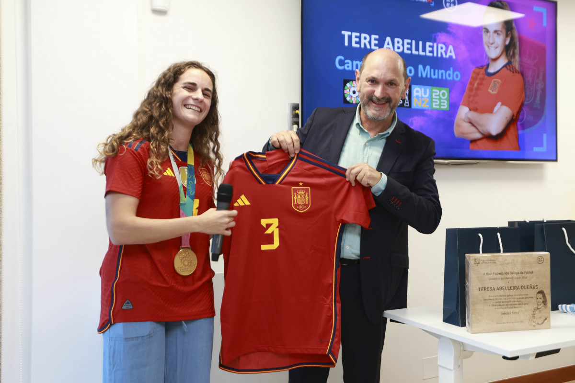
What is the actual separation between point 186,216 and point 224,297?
370 mm

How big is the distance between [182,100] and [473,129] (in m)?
2.27

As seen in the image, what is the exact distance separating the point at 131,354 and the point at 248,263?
0.52 metres

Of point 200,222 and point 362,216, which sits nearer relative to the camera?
point 200,222

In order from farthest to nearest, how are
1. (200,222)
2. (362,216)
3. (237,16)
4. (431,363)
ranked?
1. (431,363)
2. (237,16)
3. (362,216)
4. (200,222)

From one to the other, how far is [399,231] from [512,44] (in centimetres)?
220

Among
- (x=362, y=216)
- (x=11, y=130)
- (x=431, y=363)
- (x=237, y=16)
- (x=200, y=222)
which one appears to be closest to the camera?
(x=200, y=222)

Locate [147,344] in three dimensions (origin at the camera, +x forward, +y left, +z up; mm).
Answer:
(1336, 434, -476)

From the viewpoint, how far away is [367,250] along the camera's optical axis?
1.67 m

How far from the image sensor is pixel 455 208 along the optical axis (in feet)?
10.3

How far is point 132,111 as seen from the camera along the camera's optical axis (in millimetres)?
2260

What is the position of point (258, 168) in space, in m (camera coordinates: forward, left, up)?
(1.73, 0.12, 0.09)

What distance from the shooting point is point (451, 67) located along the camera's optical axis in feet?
9.71

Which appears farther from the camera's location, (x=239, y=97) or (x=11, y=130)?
(x=239, y=97)

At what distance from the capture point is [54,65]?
2113 millimetres

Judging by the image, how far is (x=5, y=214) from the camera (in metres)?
2.04

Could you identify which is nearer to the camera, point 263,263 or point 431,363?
point 263,263

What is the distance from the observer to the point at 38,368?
2.10m

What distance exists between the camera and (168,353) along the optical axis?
1.44 metres

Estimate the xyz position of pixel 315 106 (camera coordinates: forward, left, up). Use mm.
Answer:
(2570, -165, 511)

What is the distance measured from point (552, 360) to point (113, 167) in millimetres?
3671

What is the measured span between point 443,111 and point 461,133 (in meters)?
0.21

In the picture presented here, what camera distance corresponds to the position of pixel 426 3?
2865 millimetres
